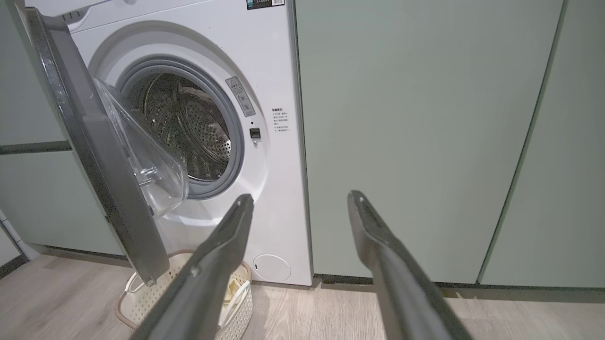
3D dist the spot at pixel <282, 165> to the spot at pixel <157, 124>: 35 centimetres
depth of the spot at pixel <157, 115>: 57 centimetres
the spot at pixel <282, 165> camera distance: 50 centimetres
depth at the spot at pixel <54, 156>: 63 centimetres
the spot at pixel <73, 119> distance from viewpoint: 22 centimetres
